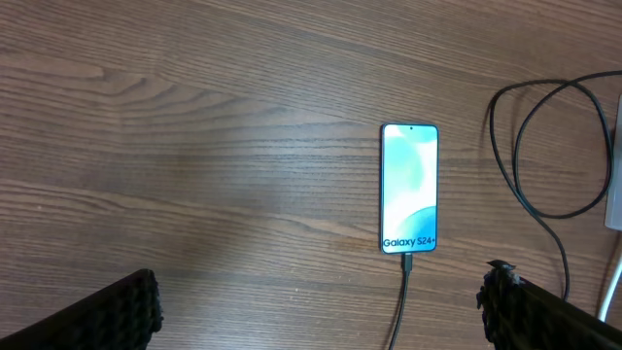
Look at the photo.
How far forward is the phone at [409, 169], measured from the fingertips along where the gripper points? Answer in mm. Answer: 280
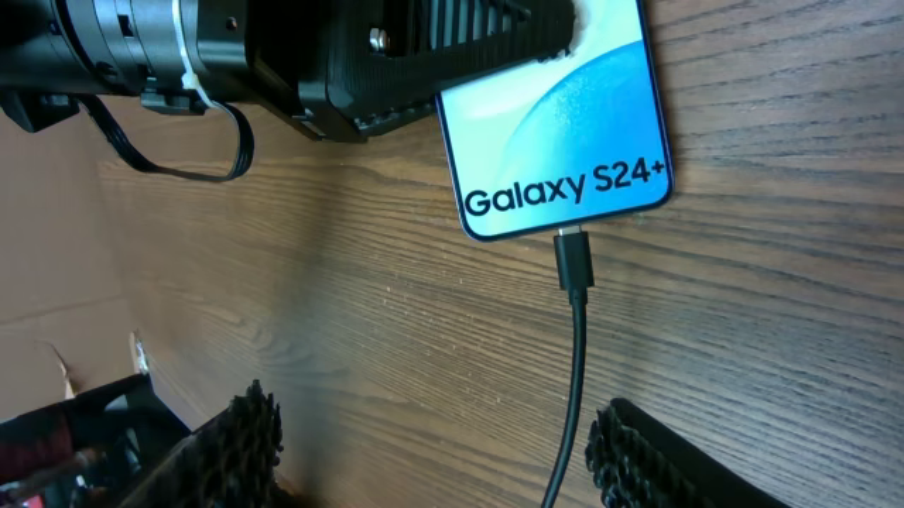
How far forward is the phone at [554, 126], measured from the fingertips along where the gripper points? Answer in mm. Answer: 89
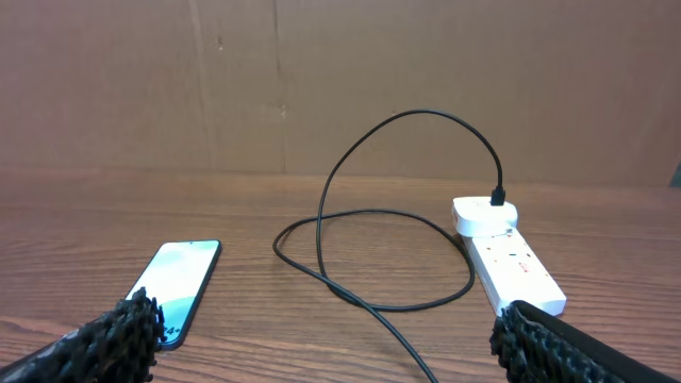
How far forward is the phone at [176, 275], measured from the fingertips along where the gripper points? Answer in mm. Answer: 231
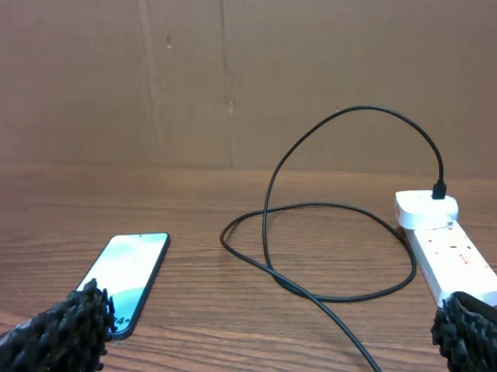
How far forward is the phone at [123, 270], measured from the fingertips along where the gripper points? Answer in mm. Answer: 226
